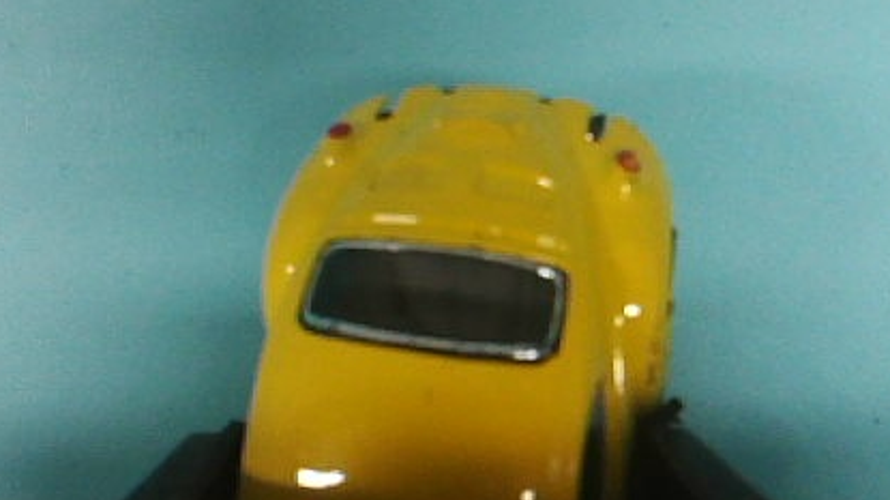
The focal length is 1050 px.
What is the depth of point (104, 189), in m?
0.17
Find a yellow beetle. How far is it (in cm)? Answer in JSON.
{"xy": [468, 292], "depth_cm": 10.9}
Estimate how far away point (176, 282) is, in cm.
16.5
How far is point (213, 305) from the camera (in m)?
0.16
